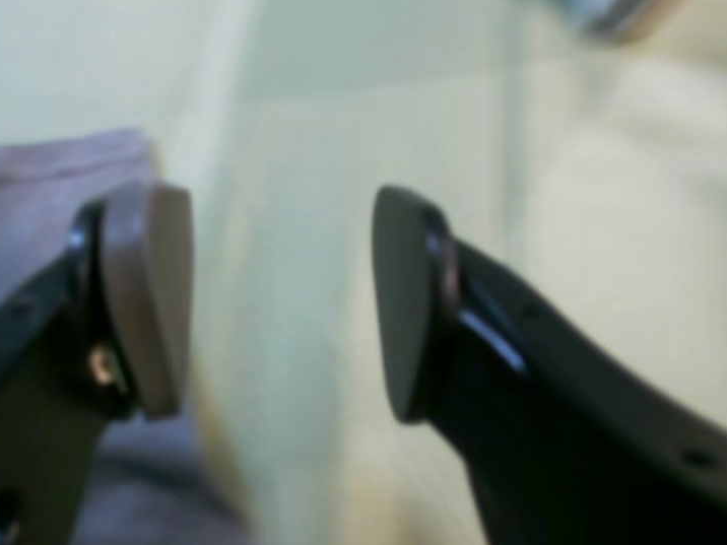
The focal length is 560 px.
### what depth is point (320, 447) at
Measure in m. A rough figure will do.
0.18 meters

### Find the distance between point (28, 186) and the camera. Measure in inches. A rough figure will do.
8 inches

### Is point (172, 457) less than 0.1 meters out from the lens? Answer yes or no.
no

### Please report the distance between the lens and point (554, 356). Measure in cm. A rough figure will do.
7 centimeters

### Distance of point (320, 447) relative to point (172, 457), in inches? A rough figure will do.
2 inches

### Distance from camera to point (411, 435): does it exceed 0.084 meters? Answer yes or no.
yes

